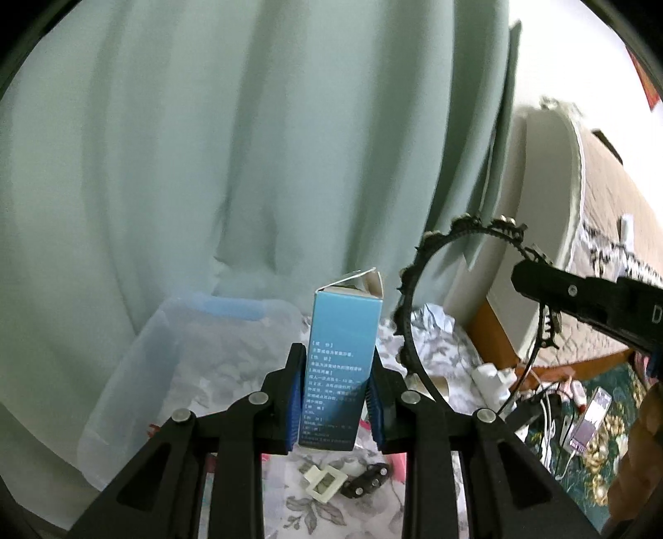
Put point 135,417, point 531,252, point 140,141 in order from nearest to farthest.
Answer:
point 531,252, point 135,417, point 140,141

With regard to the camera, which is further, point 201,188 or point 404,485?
point 201,188

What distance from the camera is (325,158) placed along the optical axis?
368 mm

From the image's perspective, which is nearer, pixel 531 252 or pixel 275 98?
pixel 531 252

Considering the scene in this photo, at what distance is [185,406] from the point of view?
0.340 metres

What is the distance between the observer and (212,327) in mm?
362

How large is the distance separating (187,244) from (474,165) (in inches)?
20.33

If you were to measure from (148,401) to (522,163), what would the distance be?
0.756 metres

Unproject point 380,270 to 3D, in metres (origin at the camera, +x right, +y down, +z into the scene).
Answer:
(0.095, -0.027, 0.475)

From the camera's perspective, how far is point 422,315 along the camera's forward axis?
1.645 ft

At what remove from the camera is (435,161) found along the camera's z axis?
346 millimetres

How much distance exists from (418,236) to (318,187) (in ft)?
0.636

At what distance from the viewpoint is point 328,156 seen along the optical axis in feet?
1.206

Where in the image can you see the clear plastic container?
(174, 373)

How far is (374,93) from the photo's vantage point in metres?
0.326

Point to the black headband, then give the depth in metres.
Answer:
(418, 315), 0.508 metres

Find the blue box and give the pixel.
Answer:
(342, 365)

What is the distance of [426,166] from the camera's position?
34.9cm

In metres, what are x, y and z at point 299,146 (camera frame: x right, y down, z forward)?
(-0.046, -0.207, 0.339)

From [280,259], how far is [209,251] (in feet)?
0.503
